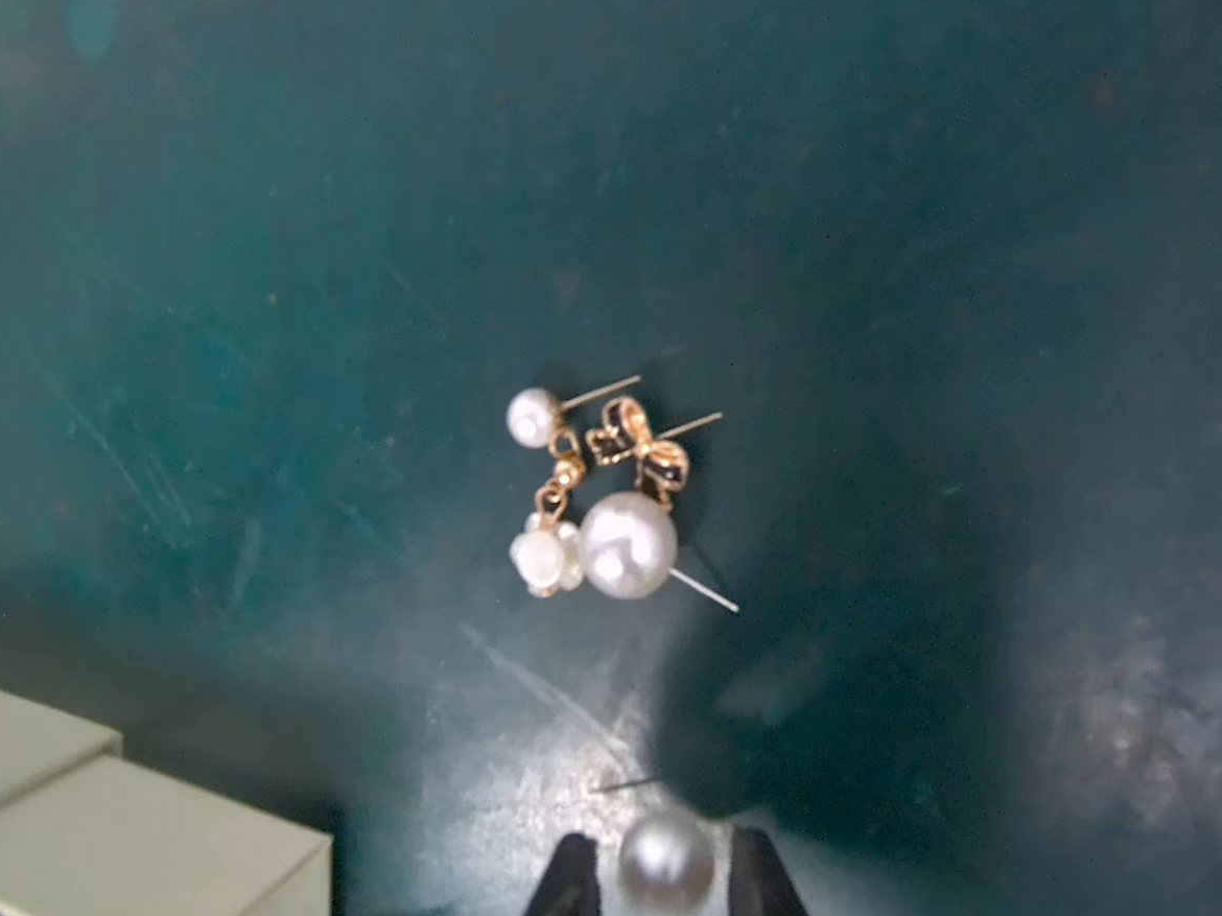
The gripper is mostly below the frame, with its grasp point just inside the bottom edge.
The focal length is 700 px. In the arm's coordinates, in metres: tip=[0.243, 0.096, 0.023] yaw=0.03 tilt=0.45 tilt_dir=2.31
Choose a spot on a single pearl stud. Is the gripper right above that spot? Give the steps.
Single pearl stud: pixel (664, 864)
Going straight down, the gripper lands at: (667, 816)
Gap right in the picture ≈ 0.000 m
Gap up in the picture ≈ -0.007 m
Picture right, in the arm's axes = (cos(yaw), sin(yaw)) = (cos(0.03), sin(0.03)) = (1.000, 0.030)
Picture up, in the arm's axes = (-sin(yaw), cos(yaw)) = (-0.030, 1.000)
Move = gap right · picture right + gap up · picture up = 0.000 · (1.000, 0.030) + (-0.007) · (-0.030, 1.000) = (0.000, -0.007) m
Goal = tip + move = (0.243, 0.096) + (0.000, -0.007) = (0.243, 0.089) m
Distance to move = √(0.000² + (-0.007)²) = 0.007 m
Lined up (within 0.02 m)? 0.007 < 0.02, so yes
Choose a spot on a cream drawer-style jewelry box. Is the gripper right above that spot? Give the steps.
Cream drawer-style jewelry box: pixel (61, 895)
Going straight down, the gripper lands at: (667, 816)
Gap right in the picture ≈ -0.086 m
Gap up in the picture ≈ -0.009 m
Picture right, in the arm's axes = (cos(yaw), sin(yaw)) = (cos(0.03), sin(0.03)) = (1.000, 0.030)
Picture up, in the arm's axes = (-sin(yaw), cos(yaw)) = (-0.030, 1.000)
Move = gap right · picture right + gap up · picture up = -0.086 · (1.000, 0.030) + (-0.009) · (-0.030, 1.000) = (-0.086, -0.012) m
Goal = tip + move = (0.243, 0.096) + (-0.086, -0.012) = (0.157, 0.084) m
Distance to move = √((-0.086)² + (-0.012)²) = 0.087 m
Lined up (within 0.02 m)? 0.087 ≥ 0.02, so no
